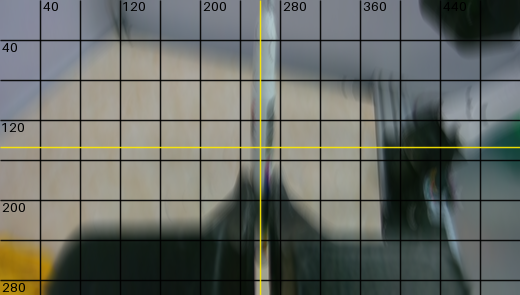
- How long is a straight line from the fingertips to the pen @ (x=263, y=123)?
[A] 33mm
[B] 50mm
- B
